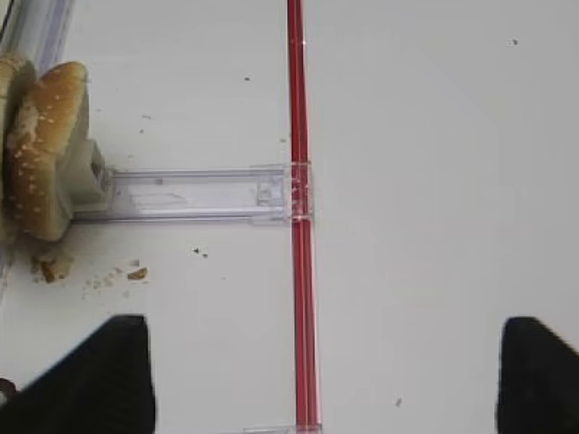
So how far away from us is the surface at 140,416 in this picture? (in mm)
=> Depth: 114 mm.
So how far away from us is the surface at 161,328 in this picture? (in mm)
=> Depth: 363 mm.
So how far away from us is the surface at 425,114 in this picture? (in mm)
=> Depth: 441 mm.
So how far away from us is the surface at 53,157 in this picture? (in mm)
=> Depth: 325 mm.
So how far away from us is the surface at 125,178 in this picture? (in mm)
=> Depth: 415 mm.
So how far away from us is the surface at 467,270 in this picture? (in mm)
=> Depth: 378 mm.
